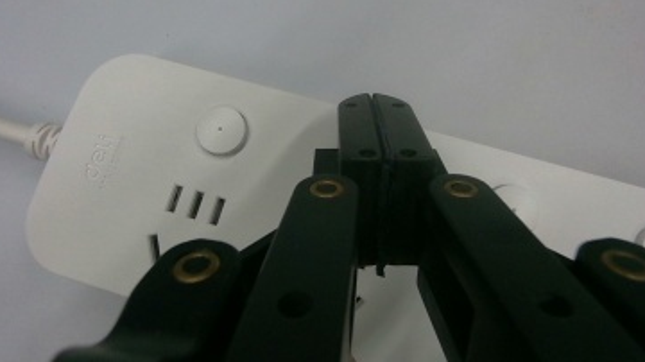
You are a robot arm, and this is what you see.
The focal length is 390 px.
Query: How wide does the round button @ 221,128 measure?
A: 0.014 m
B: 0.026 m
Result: A
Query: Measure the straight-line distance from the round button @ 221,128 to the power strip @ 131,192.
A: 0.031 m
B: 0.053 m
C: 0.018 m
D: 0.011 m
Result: A
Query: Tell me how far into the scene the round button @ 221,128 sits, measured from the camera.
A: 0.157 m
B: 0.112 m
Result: B
